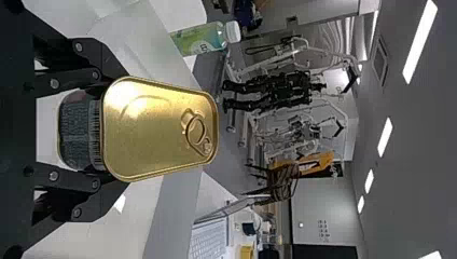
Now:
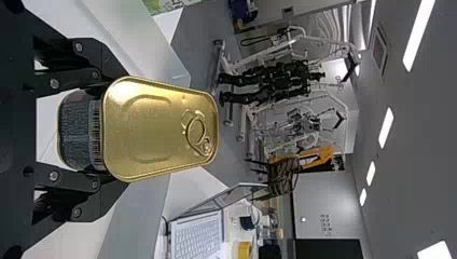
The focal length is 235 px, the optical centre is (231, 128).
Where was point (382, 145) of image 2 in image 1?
[380, 153]
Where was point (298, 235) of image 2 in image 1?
[295, 240]
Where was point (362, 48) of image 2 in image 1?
[364, 58]
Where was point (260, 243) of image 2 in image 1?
[259, 248]
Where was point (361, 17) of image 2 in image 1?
[364, 29]
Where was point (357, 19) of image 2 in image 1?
[359, 31]
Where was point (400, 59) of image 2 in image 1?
[400, 71]
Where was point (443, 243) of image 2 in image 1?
[437, 253]
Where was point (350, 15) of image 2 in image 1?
[353, 27]
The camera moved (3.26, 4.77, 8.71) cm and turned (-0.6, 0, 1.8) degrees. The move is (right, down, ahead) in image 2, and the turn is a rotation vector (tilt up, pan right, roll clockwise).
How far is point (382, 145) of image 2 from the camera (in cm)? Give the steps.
Match in image 1: (380, 153)
Lens distortion: small
With the camera's turn undone = (380, 153) rotated by (0.6, 0, -1.8) degrees = (381, 146)
Parallax in x = 381 - 382 = -1 px, too small to triangulate
Depth by eye ~ 498.4 cm
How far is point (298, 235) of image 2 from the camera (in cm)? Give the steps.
Match in image 1: (295, 240)
Lens distortion: small
With the camera's turn undone = (295, 240) rotated by (0.6, 0, -1.8) degrees = (298, 235)
Parallax in x = 298 - 298 = 0 px, too small to triangulate
Depth by eye ~ 724.7 cm
